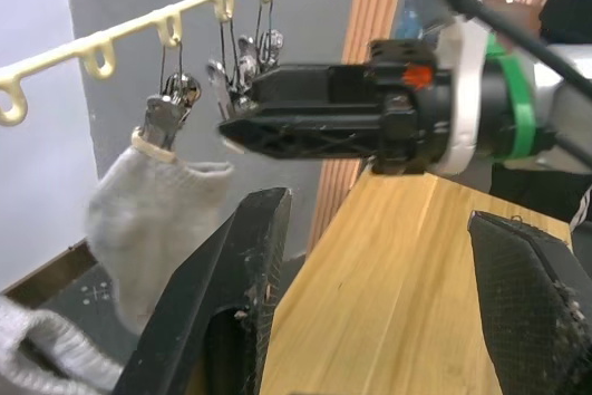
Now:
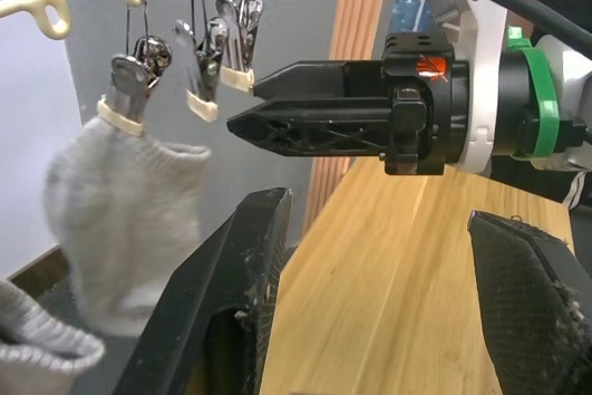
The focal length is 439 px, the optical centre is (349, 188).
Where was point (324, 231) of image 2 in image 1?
[332, 245]
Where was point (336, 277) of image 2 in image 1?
[343, 291]
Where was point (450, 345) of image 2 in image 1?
[454, 360]
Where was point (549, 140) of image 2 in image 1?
moved
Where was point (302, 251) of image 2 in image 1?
[310, 265]
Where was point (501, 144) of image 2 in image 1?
moved
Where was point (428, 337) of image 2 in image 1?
[432, 352]
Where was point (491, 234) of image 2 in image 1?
on the gripper
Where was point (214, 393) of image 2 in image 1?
on the gripper
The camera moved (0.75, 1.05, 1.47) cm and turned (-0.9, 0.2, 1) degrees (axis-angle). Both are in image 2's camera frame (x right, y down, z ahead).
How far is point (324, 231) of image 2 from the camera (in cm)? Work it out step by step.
In image 1: (332, 245)
Lens distortion: small
Without the rotation = (332, 245) rotated by (0.9, -0.2, -1) degrees = (331, 238)
Shift in x = 331 - 324 = 7 px, too small to triangulate
Depth by eye ≈ 50.7 cm
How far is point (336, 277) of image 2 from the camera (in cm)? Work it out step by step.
In image 1: (343, 291)
Lens distortion: small
Without the rotation = (343, 291) rotated by (0.9, -0.2, -1) degrees = (343, 284)
Shift in x = 343 - 336 = 7 px, too small to triangulate
Depth by eye ≈ 44.9 cm
